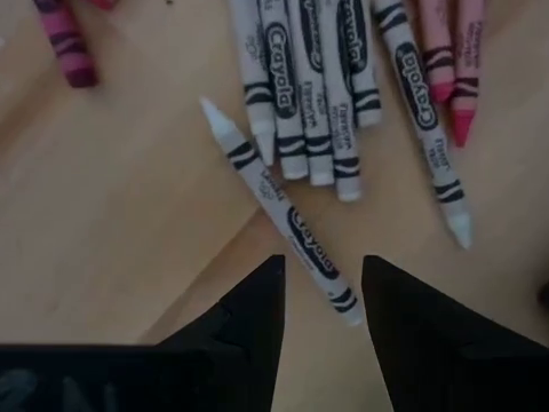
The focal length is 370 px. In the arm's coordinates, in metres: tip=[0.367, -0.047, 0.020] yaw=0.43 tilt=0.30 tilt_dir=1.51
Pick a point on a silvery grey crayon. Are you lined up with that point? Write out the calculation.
Silvery grey crayon: pixel (238, 149)
Going straight down, the gripper lands at: (315, 261)
Error right in the image ≈ -0.025 m
Error up in the image ≈ 0.037 m
Image right, in the arm's axes = (cos(yaw), sin(yaw)) = (cos(0.43), sin(0.43)) = (0.909, 0.417)
Image up, in the arm's axes = (-sin(yaw), cos(yaw)) = (-0.417, 0.909)
Move = error right · image right + error up · image up = -0.025 · (0.909, 0.417) + 0.037 · (-0.417, 0.909) = (-0.038, 0.023) m
Goal = tip + move = (0.367, -0.047) + (-0.038, 0.023) = (0.329, -0.024) m
Distance to move = √((-0.038)² + 0.023²) = 0.044 m
Lined up (within 0.02 m)? 0.044 ≥ 0.02, so no
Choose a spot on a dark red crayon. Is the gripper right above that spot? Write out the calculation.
Dark red crayon: pixel (70, 55)
Going straight down, the gripper lands at: (315, 261)
Error right in the image ≈ -0.074 m
Error up in the image ≈ 0.064 m
Image right, in the arm's axes = (cos(yaw), sin(yaw)) = (cos(0.43), sin(0.43)) = (0.909, 0.417)
Image up, in the arm's axes = (-sin(yaw), cos(yaw)) = (-0.417, 0.909)
Move = error right · image right + error up · image up = -0.074 · (0.909, 0.417) + 0.064 · (-0.417, 0.909) = (-0.094, 0.027) m
Goal = tip + move = (0.367, -0.047) + (-0.094, 0.027) = (0.273, -0.020) m
Distance to move = √((-0.094)² + 0.027²) = 0.098 m
Lined up (within 0.02 m)? 0.098 ≥ 0.02, so no
